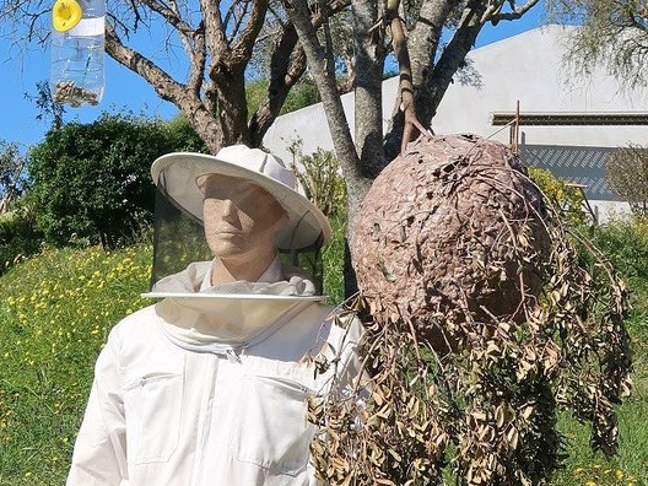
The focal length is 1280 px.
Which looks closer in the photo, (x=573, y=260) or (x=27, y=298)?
(x=573, y=260)

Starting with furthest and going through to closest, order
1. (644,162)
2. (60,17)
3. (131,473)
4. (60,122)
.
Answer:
(644,162) > (60,122) > (60,17) > (131,473)

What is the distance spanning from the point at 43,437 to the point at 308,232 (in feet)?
16.4

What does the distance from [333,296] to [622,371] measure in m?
5.73

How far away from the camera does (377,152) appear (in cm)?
457

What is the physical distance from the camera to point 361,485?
112 inches

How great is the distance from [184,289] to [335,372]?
0.58 metres

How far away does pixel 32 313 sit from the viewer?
37.4ft

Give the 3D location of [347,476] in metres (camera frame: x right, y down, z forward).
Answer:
(0.05, 0.51, 2.85)

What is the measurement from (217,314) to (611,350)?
1.02m

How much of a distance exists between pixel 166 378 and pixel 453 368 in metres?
0.85

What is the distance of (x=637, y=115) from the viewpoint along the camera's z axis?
2813cm

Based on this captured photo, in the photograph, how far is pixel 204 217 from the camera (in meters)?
3.46

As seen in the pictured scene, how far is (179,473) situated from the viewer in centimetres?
329

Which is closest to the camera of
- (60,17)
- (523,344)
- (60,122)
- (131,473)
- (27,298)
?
(523,344)

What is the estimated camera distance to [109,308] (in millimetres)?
10356

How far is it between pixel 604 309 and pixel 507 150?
437 millimetres

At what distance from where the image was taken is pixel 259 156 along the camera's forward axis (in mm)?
3398

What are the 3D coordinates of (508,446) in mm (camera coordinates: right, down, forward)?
(397, 437, 2798)

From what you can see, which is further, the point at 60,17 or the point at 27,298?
the point at 27,298

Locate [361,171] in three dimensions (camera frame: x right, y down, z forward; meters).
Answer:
(0.13, -0.25, 4.56)

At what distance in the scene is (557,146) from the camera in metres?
28.9
